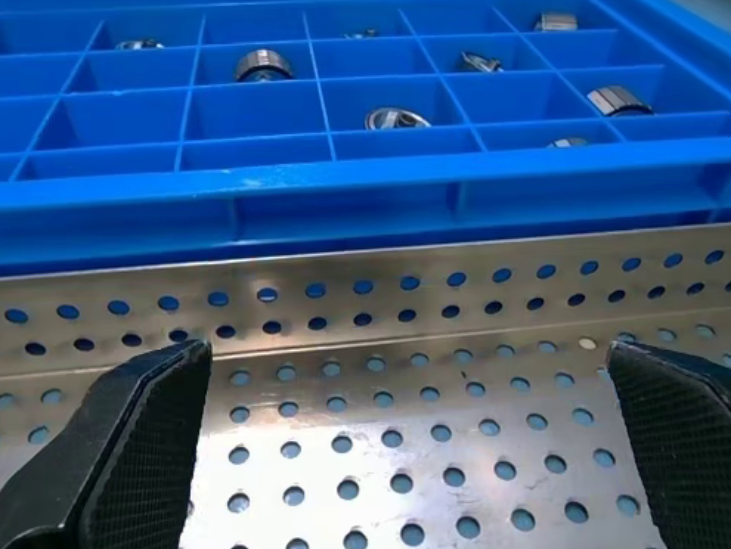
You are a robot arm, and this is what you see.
**Question:** Could you figure out which of the spot at pixel [223, 456] and the spot at pixel [138, 499] is farther away?
A. the spot at pixel [138, 499]
B. the spot at pixel [223, 456]
**Answer:** B.

**Question:** So how far away from us is the spot at pixel [45, 363] in this picture?
A. 131 millimetres
B. 185 millimetres
**Answer:** B.

**Question:** Measure the straight-line distance from the spot at pixel [31, 399] to the spot at pixel [45, 363].
**Answer:** 12 millimetres

